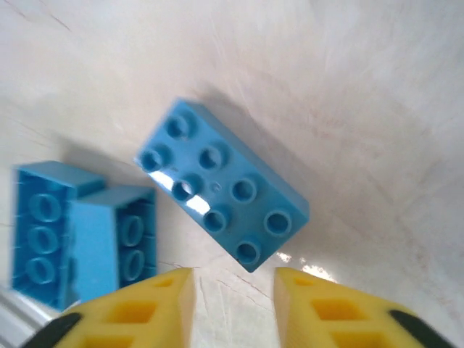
**Question:** If the blue brick located at <230, 192> were mistakenly moved to exactly where the light blue lego located at <113, 220> is, would it shift to the left or right?
a) left
b) right
**Answer:** a

**Question:** After rotating the image a quarter turn to the left, would the light blue lego located at <113, 220> sit below or above the blue brick located at <230, 192>?
a) above
b) below
**Answer:** b

